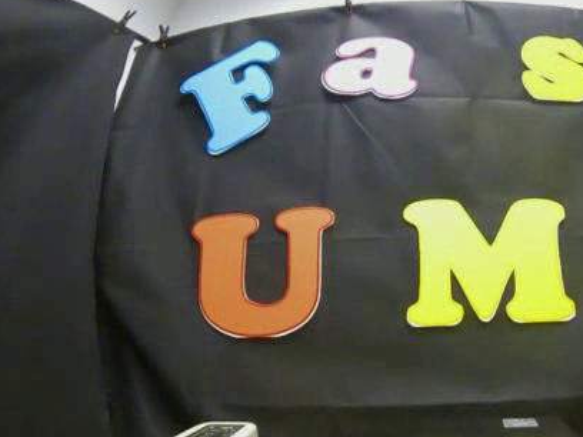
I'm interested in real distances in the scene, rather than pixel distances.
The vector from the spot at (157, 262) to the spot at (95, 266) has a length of 6.0 in.
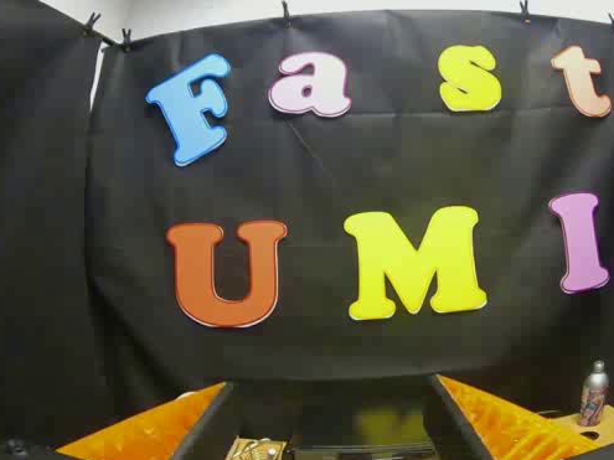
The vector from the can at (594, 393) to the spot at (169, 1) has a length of 90.2 in.
